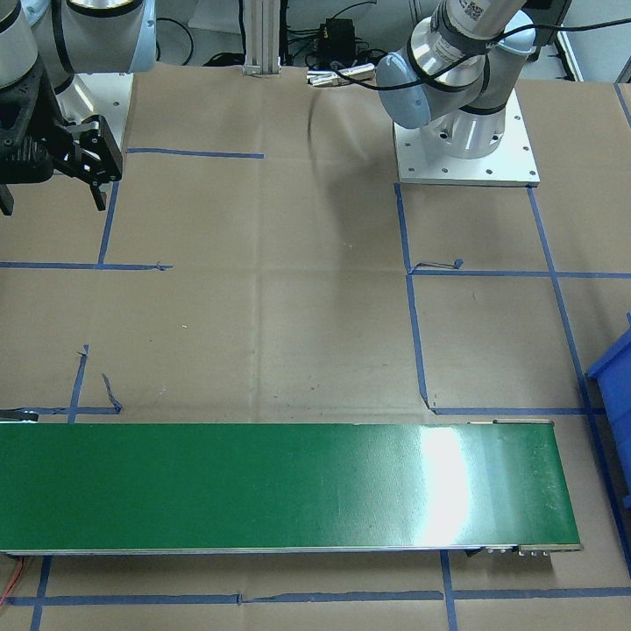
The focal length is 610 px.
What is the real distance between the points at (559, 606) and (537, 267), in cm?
50.9
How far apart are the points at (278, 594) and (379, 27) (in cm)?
218.0
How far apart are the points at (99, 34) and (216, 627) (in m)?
0.834
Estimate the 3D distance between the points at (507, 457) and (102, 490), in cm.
49.8
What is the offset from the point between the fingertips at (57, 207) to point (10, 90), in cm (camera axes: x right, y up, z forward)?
3.1, 5.8, -16.3
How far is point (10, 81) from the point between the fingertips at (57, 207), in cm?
18.2
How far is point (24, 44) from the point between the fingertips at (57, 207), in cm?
20.0
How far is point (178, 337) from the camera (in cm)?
90.8
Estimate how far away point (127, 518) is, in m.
0.712
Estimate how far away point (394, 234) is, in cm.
102.4
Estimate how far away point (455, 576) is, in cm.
76.0
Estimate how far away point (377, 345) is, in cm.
91.3
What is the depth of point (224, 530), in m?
0.706
